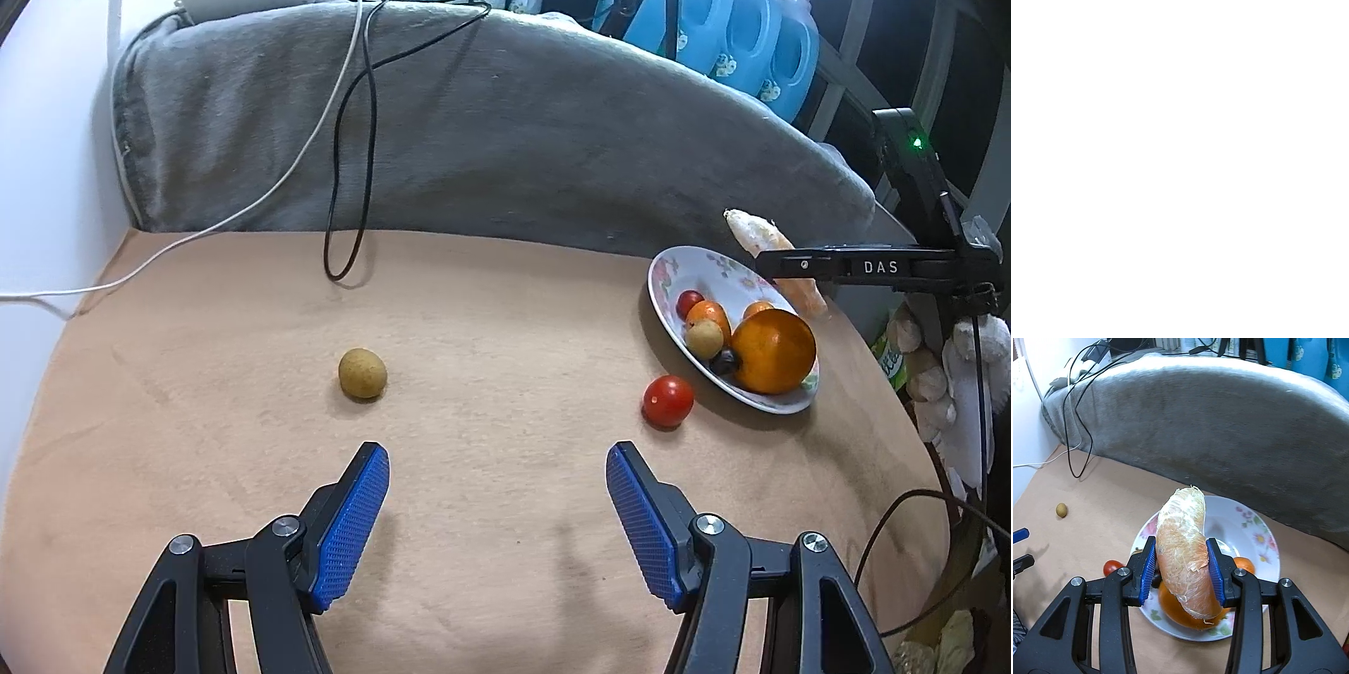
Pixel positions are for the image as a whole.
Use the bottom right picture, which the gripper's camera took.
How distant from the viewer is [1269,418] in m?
0.11

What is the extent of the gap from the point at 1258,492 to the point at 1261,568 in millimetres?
96

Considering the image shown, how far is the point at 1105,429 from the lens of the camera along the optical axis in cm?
23.7

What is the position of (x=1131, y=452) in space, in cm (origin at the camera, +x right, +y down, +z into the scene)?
(-8.7, -9.5, 26.0)

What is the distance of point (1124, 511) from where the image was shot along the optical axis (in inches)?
9.73

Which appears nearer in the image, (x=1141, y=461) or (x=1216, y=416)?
(x=1216, y=416)

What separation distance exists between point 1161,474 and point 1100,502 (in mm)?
121

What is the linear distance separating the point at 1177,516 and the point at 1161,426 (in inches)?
5.02

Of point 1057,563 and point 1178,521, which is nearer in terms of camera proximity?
point 1178,521

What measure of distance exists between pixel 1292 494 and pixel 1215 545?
128 millimetres

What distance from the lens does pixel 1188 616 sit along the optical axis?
4.57 inches

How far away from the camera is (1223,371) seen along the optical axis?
0.314 feet

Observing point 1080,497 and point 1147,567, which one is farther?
point 1080,497

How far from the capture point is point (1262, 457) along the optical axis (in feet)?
0.47

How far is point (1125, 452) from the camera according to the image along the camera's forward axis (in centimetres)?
26.8

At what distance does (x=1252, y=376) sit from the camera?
0.09 meters

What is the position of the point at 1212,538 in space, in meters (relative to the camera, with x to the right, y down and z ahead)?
(0.022, 0.023, 0.112)
